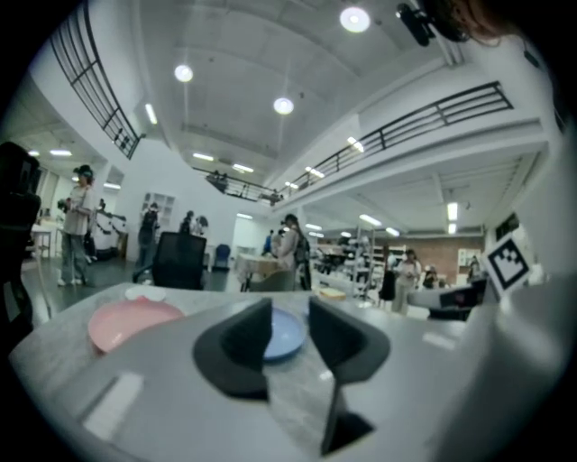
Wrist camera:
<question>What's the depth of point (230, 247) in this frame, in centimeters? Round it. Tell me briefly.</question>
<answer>Point (230, 247) is at a depth of 385 cm.</answer>
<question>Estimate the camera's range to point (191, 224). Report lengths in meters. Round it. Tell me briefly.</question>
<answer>From the viewpoint of this photo, point (191, 224) is 3.15 m away.</answer>
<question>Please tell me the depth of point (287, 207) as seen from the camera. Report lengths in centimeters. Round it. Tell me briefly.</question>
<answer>In camera coordinates, point (287, 207) has a depth of 485 cm.</answer>
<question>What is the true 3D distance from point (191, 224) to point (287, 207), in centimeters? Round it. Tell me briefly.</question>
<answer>The segment joining point (191, 224) and point (287, 207) has a length of 312 cm.</answer>
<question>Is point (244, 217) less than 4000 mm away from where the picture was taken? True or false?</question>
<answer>false</answer>
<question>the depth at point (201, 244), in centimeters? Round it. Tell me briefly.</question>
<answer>Measured from the camera, point (201, 244) is 120 cm away.</answer>
